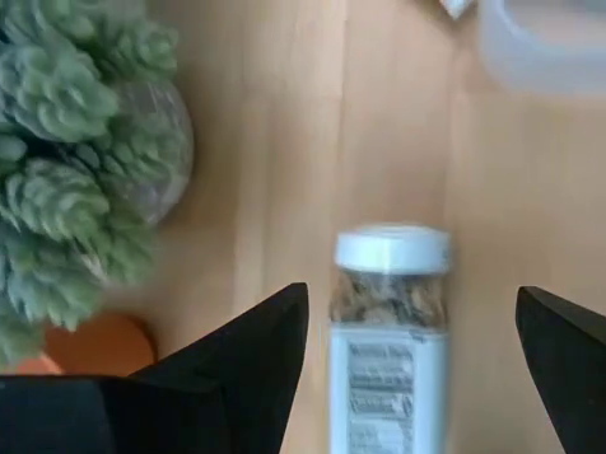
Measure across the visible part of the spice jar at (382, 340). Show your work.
Real size ≈ 4.0 cm
Opposite edges: (331, 340), (447, 342)
Size in the image = √((447 - 331)² + (342 - 340)²) = 116 px
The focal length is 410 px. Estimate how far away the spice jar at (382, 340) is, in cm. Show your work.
Distance = focal length · real size / size in the image = 410 · 4.0 / 116 = 14.1 cm
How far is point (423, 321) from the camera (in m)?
0.141
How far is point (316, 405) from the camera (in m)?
0.193
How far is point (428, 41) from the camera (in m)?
0.172
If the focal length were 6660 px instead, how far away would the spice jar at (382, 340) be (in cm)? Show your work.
Distance = focal length · real size / size in the image = 6660 · 4.0 / 116 = 229.7 cm
